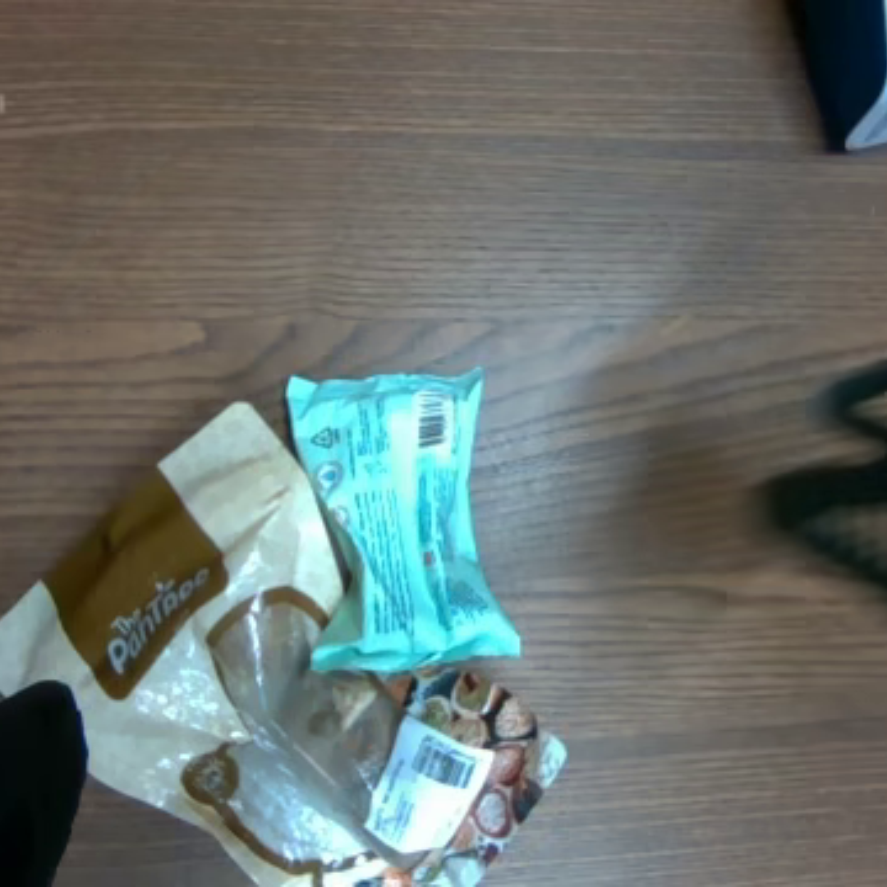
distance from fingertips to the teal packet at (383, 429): 9.7 in
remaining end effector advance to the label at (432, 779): 5.9 in
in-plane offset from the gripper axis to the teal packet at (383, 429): 1.8 in left / 2.7 in down
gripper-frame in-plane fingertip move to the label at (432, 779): 0.9 in left / 7.0 in down
